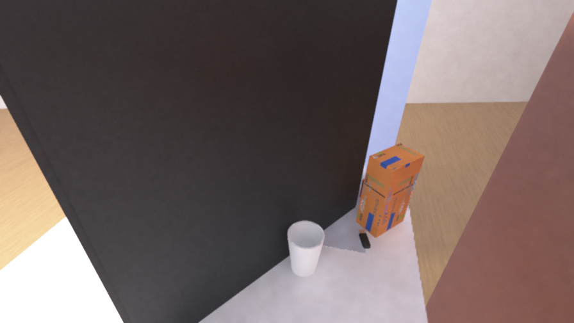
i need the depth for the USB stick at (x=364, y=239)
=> 63.5 cm
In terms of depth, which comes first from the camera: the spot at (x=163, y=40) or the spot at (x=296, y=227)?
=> the spot at (x=163, y=40)
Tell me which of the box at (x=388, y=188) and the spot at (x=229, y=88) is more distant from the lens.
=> the box at (x=388, y=188)
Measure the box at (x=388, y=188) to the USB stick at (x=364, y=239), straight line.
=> 13.4 cm
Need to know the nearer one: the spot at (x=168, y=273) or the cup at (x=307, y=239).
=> the spot at (x=168, y=273)
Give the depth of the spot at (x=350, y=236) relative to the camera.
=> 65.3 cm
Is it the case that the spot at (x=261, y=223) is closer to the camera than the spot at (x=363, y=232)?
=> yes
